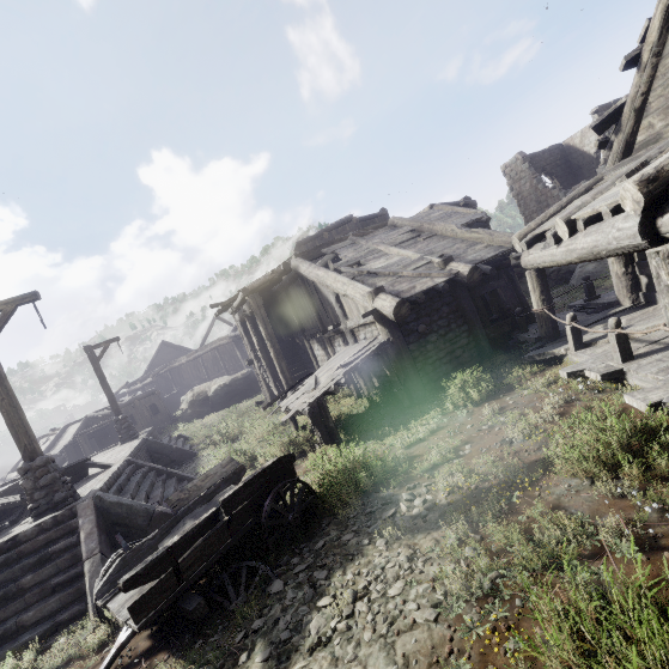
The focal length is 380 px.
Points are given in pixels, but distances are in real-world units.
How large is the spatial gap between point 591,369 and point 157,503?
30.8ft

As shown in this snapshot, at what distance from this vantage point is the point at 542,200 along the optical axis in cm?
2621

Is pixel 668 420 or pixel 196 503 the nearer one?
pixel 668 420

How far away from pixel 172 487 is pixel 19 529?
129 inches

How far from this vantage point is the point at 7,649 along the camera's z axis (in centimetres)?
597

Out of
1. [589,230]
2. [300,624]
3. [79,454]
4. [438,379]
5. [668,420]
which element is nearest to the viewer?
[300,624]

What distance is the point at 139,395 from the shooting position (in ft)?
98.1

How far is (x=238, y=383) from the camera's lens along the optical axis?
91.1 feet

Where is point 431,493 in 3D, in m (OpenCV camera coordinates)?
(1.43, 2.36, 5.74)

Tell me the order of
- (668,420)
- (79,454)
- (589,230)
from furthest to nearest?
(79,454) > (589,230) > (668,420)

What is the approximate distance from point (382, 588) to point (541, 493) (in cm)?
222

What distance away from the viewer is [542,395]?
24.5ft

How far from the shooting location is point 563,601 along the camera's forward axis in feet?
10.8

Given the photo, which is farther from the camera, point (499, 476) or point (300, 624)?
point (499, 476)

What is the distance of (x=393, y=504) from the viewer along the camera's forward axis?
588 cm

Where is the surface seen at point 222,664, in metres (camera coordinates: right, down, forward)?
(-1.22, 3.57, 4.12)

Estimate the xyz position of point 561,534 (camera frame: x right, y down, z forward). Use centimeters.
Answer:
(230, 203, 396)

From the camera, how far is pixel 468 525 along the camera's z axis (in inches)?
186

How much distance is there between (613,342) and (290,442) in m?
7.47

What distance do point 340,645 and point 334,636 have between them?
16 cm

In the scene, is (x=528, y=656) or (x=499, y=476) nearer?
(x=528, y=656)

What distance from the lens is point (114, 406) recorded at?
56.9 ft

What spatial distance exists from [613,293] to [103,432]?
103ft
